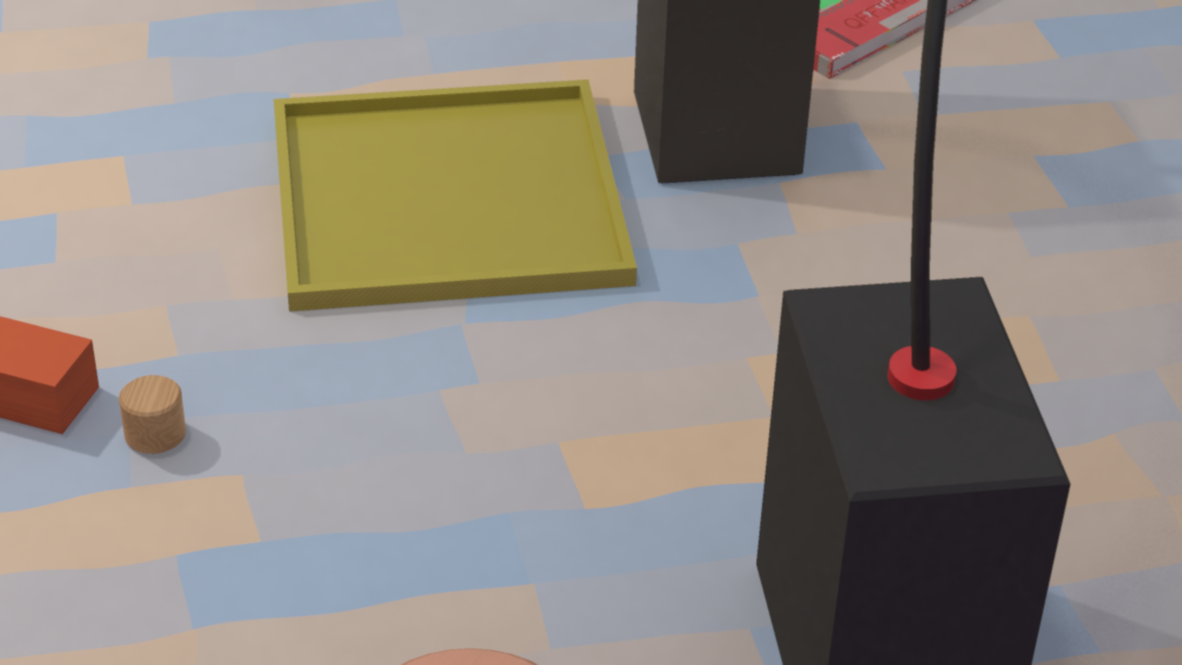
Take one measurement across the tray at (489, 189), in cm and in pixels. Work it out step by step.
True size: about 15.3 cm
Endpoints: (281, 205), (614, 181)
Apparent size = sqrt((614 - 281)^2 + (205 - 181)^2) = 334 px
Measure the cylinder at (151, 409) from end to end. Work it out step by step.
True size: about 3.2 cm
Endpoints: (147, 375), (157, 453)
Apparent size = sqrt((157 - 147)^2 + (453 - 375)^2) = 79 px
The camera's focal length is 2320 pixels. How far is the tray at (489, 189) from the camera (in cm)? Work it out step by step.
Depth = focal length * true size / apparent size = 2320 * 15.3 / 334 = 106.3 cm
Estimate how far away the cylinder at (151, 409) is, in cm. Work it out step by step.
Depth = focal length * true size / apparent size = 2320 * 3.2 / 79 = 94.0 cm
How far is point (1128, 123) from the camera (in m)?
1.13
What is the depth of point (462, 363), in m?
0.98
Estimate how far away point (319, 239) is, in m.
1.04
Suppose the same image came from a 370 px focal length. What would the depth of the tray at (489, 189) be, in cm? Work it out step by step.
Depth = focal length * true size / apparent size = 370 * 15.3 / 334 = 16.9 cm
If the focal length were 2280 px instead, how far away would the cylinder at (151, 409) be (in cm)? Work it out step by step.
Depth = focal length * true size / apparent size = 2280 * 3.2 / 79 = 92.4 cm
